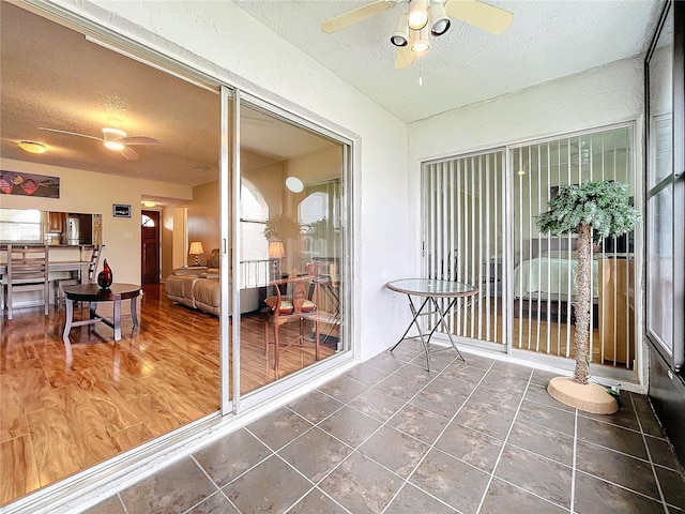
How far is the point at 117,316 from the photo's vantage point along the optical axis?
346 centimetres

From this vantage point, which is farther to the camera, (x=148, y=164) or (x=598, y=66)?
(x=148, y=164)

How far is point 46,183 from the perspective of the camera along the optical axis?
5379 mm

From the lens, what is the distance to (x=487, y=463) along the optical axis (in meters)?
1.53

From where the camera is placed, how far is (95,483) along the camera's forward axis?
133 cm

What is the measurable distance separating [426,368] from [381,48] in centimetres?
270

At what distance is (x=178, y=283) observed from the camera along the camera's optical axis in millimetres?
5203

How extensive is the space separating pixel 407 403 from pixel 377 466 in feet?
2.23

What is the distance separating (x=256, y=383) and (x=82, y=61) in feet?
9.80

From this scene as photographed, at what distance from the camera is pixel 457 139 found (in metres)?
3.16

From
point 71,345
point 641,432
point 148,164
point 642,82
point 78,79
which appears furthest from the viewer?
point 148,164

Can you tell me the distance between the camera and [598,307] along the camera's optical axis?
101 inches

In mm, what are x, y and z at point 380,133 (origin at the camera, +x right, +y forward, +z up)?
(405, 3115, 1319)

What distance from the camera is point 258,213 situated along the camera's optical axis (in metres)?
2.12

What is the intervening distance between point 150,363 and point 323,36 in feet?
10.4

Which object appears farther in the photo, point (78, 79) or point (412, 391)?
point (78, 79)

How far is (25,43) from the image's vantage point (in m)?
2.18

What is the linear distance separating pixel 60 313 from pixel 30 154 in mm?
2668

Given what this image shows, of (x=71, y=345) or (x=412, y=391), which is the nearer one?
(x=412, y=391)

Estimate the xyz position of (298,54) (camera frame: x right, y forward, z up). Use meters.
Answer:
(-0.34, 2.22, 1.54)

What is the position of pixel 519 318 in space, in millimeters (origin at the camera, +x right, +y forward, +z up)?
(1780, 2936, -619)

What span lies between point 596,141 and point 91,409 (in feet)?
14.6

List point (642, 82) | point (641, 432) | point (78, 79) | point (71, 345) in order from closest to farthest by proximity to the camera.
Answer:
1. point (641, 432)
2. point (642, 82)
3. point (78, 79)
4. point (71, 345)
